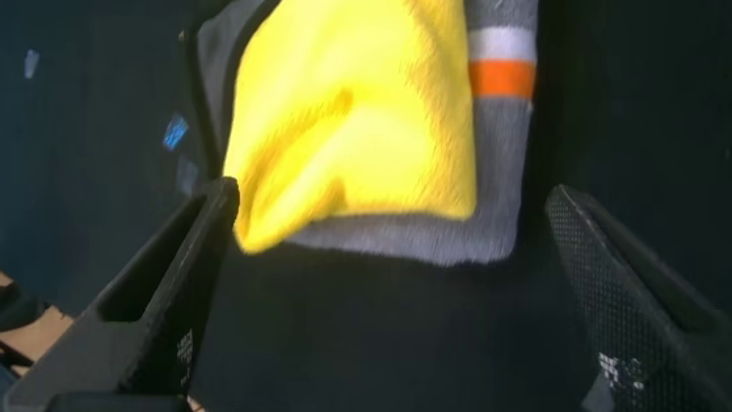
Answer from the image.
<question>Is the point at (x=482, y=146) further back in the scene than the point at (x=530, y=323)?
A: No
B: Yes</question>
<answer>A: No</answer>
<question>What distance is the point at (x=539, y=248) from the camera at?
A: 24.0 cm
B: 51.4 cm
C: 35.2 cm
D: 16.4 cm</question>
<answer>A: 24.0 cm</answer>
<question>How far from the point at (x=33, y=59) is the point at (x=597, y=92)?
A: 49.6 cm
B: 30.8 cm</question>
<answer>A: 49.6 cm</answer>
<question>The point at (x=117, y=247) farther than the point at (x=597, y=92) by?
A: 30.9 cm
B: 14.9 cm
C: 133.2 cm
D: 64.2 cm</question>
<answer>B: 14.9 cm</answer>
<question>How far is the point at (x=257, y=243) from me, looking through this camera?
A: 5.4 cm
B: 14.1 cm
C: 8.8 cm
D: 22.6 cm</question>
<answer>D: 22.6 cm</answer>
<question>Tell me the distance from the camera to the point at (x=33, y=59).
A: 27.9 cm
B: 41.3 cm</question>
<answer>B: 41.3 cm</answer>
